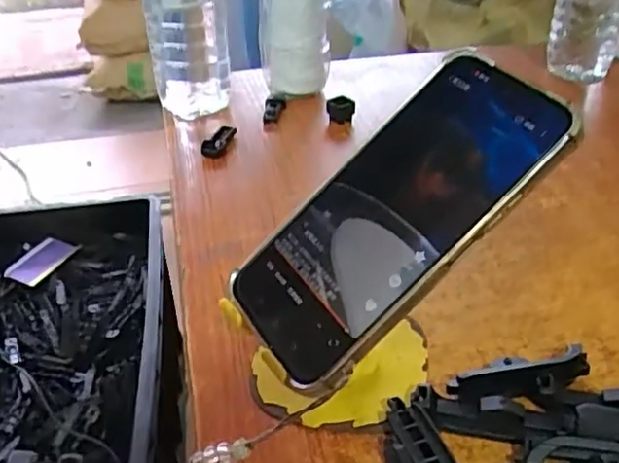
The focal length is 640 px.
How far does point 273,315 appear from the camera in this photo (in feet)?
0.986

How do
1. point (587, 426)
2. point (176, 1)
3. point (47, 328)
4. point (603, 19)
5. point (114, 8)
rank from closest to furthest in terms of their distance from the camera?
point (587, 426) → point (176, 1) → point (603, 19) → point (47, 328) → point (114, 8)

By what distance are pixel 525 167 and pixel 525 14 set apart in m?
0.837

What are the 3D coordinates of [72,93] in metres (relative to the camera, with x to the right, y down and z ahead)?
(-0.765, -0.444, 2.057)

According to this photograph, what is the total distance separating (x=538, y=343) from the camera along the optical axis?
1.171ft

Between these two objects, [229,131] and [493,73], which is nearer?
[493,73]

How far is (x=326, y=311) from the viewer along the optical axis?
0.943ft

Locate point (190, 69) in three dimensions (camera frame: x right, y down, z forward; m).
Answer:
(-0.102, -0.139, 0.547)

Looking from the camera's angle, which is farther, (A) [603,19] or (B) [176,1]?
(A) [603,19]

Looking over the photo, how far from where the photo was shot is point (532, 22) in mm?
998

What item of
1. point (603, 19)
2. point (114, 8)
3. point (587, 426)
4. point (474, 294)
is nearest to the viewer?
point (587, 426)

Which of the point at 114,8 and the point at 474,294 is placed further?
the point at 114,8

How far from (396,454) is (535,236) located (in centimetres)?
21.8

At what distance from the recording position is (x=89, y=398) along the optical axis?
2.467ft

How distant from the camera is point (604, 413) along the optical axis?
297mm

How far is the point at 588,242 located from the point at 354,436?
230mm

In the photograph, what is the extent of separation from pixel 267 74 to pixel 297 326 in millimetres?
419

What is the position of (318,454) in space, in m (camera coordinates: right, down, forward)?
(0.004, 0.105, 0.301)

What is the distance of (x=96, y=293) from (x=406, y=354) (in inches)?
26.33

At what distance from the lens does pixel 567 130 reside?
26.5 centimetres

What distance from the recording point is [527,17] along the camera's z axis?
3.280 feet

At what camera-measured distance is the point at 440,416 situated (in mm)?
309

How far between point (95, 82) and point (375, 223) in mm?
1921
